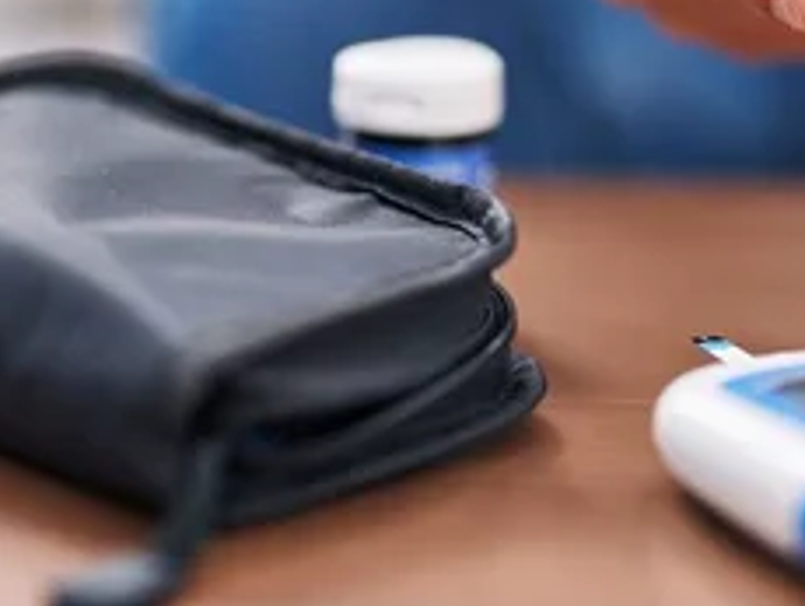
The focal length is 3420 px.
1. Tell me how far into the scene the black zippered pouch located at (x=127, y=299) sits, measured from the camera. Say it as you would aloud.
Five hundred thirty-eight millimetres.
2. Tell me how far into the scene the white plastic vial located at (x=421, y=103) sits, measured from the camera. Say it as you would aloud.
Six hundred thirty-six millimetres.
3. Tell me how far into the scene point (x=684, y=103) sits, measured from the camera. Say it as you would aloud.
Eight hundred fifty-five millimetres.
